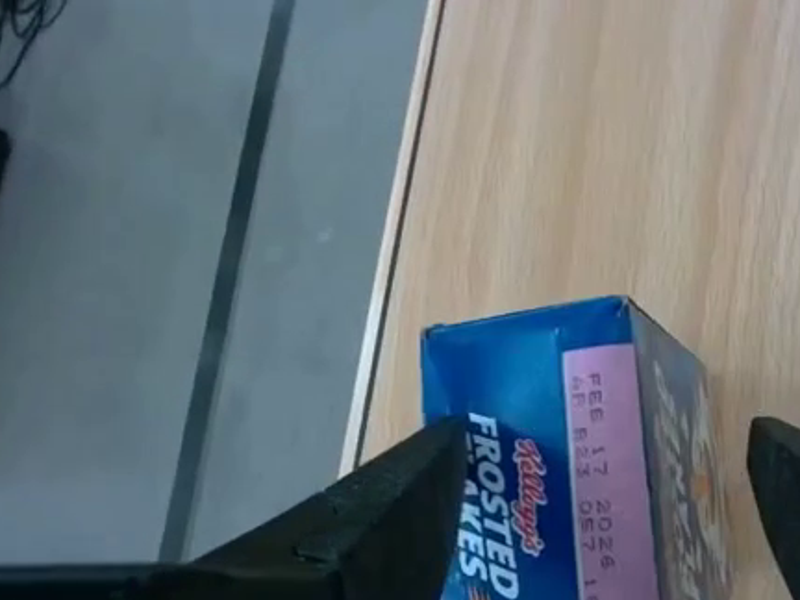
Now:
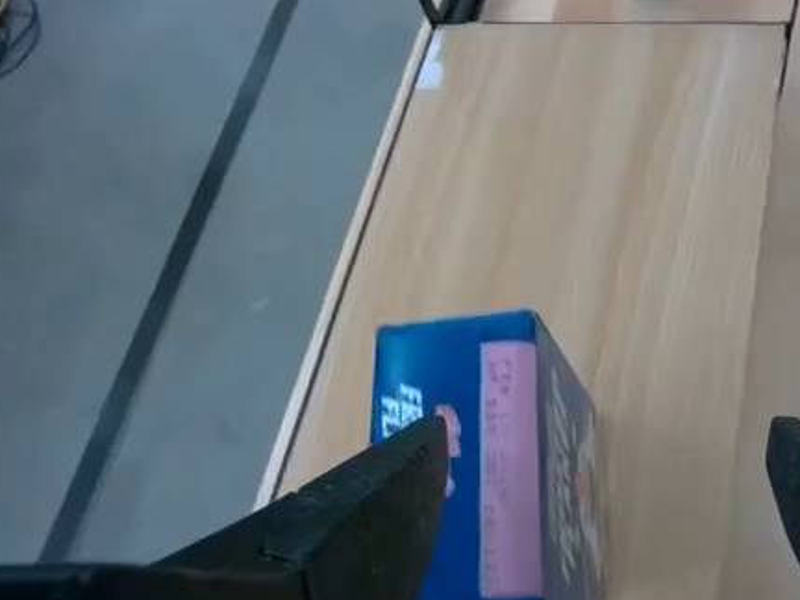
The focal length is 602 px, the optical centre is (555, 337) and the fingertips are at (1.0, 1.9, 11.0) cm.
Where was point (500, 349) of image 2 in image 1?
[587, 358]
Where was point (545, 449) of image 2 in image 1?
[655, 476]
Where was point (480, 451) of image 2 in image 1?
[571, 501]
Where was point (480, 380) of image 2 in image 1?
[565, 404]
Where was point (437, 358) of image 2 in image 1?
[507, 373]
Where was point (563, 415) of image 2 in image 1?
[672, 412]
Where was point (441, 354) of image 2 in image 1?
[512, 364]
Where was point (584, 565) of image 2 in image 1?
[708, 583]
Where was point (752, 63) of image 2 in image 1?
out of view
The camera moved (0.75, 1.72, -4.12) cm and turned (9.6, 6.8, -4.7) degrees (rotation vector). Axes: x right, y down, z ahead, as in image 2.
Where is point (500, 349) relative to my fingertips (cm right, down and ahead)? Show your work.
Same point in image 1: (587, 358)
Lens distortion: small
Without the rotation = (587, 358) rotated by (-9.6, -6.8, 4.7) degrees = (509, 460)
Disparity in y = 460 - 349 = 111 px
Pixels from centre = 460 - 337 = 123 px
Depth = (focal length × move down - pixels from centre × move ahead) / disparity = (602 × 1.72 - 123 × (-4.12)) / 111 = (1035.44 - (-506.76)) / 111 = 1542.2 / 111 = 13.9 cm
Right of the camera = (x - centre x) × depth / focal length = (500 - 555) × 13.9 / 602 = -1.3 cm
Down from the camera = (y - centre y) × depth / focal length = (349 - 337) × 13.9 / 602 = 0.3 cm
From the fingertips = (right, down, depth) - fingertips = (-1.3, 0.3, 13.9) - (1.0, 1.9, 11.0) = (-2.3, -1.6, 2.9) cm
Between the fingers? no
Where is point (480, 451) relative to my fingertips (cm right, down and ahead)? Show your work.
Same point in image 1: (571, 501)
Lens distortion: small
Without the rotation = (571, 501) rotated by (-9.6, -6.8, 4.7) degrees = (479, 615)
Disparity in y = 615 - 451 = 164 px
Pixels from centre = 615 - 337 = 278 px
Depth = (focal length × move down - pixels from centre × move ahead) / disparity = (602 × 1.72 - 278 × (-4.12)) / 164 = (1035.44 - (-1145.36)) / 164 = 2180.8 / 164 = 13.3 cm
Right of the camera = (x - centre x) × depth / focal length = (480 - 555) × 13.3 / 602 = -1.7 cm
Down from the camera = (y - centre y) × depth / focal length = (451 - 337) × 13.3 / 602 = 2.5 cm
From the fingertips = (right, down, depth) - fingertips = (-1.7, 2.5, 13.3) - (1.0, 1.9, 11.0) = (-2.7, 0.6, 2.3) cm
Between the fingers? no
